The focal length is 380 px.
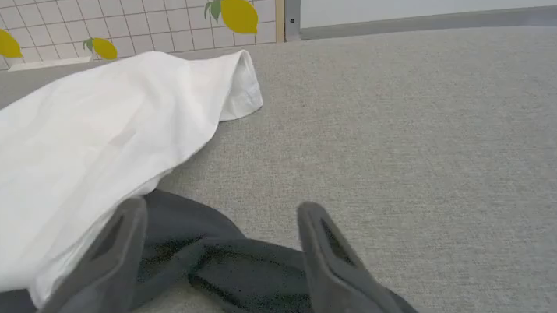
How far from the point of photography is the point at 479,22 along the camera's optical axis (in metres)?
1.152

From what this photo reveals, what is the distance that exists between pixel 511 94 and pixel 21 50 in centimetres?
99.5

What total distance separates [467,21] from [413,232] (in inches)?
43.05

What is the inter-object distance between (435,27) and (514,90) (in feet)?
2.968

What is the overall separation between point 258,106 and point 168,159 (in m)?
0.099

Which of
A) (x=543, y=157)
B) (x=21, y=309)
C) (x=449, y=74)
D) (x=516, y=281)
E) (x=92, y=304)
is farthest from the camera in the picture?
(x=449, y=74)

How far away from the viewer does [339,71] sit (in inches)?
14.04

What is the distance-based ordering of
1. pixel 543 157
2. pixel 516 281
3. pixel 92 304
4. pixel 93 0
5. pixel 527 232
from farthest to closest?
pixel 93 0, pixel 543 157, pixel 527 232, pixel 516 281, pixel 92 304

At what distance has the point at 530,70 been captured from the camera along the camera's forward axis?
1.163 ft

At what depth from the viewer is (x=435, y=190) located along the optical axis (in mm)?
242

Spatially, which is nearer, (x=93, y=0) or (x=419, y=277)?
(x=419, y=277)

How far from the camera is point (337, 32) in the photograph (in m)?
1.130

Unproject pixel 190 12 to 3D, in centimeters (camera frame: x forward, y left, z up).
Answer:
(85.8, 19.7, 32.5)

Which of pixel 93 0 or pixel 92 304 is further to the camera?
pixel 93 0

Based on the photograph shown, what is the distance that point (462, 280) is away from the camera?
7.78 inches

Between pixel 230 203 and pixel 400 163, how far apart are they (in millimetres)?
111

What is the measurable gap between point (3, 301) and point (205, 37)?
31.90 inches

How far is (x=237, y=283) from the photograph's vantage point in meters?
0.184

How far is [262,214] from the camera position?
0.749ft

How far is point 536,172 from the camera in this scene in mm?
255

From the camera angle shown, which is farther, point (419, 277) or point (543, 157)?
point (543, 157)

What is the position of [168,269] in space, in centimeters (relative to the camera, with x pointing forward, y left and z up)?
(18.5, 5.5, -5.7)

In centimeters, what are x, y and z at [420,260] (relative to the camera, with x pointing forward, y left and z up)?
(20.6, -7.0, -5.3)
